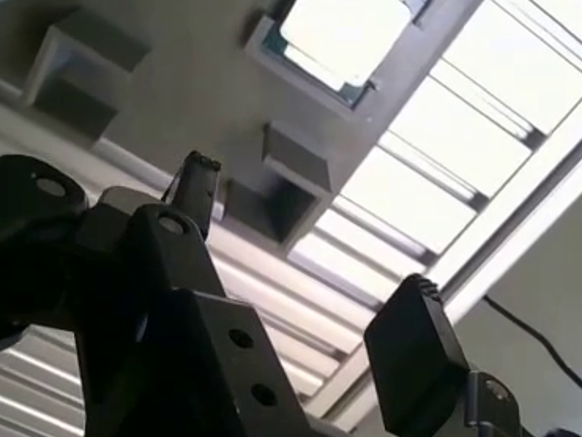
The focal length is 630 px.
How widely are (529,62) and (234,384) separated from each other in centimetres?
25.7

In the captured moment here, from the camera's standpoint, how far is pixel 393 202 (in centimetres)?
31.7

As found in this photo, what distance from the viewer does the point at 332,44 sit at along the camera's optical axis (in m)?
0.259

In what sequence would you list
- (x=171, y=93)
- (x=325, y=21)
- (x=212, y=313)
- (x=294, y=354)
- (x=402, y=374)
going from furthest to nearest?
(x=294, y=354) → (x=171, y=93) → (x=325, y=21) → (x=402, y=374) → (x=212, y=313)

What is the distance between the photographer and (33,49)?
0.898 feet

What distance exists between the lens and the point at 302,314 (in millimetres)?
348

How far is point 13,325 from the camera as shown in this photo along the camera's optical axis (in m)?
0.095

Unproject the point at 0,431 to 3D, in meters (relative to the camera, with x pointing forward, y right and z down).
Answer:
(0.388, -0.187, 0.137)

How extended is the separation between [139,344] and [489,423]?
5.9cm

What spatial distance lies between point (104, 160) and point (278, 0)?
4.42 inches

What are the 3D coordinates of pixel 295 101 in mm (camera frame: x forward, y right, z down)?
(284, 2, -52)

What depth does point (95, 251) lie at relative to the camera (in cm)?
10.1

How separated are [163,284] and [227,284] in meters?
0.247

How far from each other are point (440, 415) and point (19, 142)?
9.87 inches

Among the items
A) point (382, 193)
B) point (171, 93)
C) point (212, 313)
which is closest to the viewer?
point (212, 313)

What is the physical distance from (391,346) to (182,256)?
0.207 ft

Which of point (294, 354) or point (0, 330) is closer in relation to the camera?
point (0, 330)

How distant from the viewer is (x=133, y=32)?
27.0 cm

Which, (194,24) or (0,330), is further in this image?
(194,24)

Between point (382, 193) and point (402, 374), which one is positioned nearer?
point (402, 374)

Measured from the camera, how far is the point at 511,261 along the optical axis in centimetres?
33.1

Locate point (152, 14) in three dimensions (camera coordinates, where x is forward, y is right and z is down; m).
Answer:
(0.267, -0.058, -0.085)

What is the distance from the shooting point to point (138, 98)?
0.283 m
